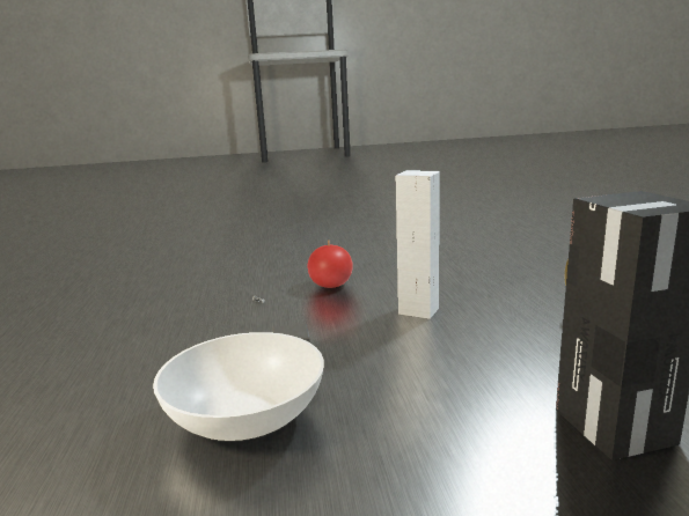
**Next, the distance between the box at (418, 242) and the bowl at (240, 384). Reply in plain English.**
About 285 mm, straight-line.

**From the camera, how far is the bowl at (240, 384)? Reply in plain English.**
Maybe 557 mm.

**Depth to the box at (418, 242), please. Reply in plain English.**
The box at (418, 242) sits about 684 mm away.

